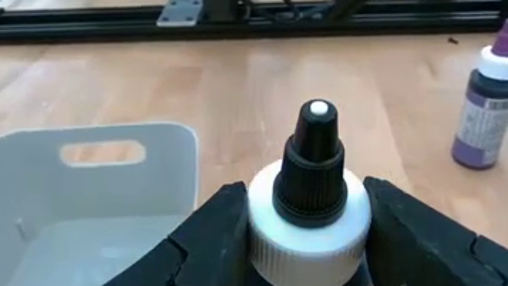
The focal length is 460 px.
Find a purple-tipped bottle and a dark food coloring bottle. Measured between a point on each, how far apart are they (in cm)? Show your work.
Purple-tipped bottle: pixel (493, 87), depth ≈ 32.4 cm
Dark food coloring bottle: pixel (309, 208), depth ≈ 8.8 cm
Gap in the image plane ≈ 16.0 cm
Depth gap = 32.4 − 8.8 = 23.6 cm
Distance = √(gap in the image plane² + depth gap²) = √(16.0² + 23.6²) = 28.5 cm
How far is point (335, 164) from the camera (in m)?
0.08
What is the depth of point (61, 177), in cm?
31.7
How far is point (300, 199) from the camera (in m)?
0.09
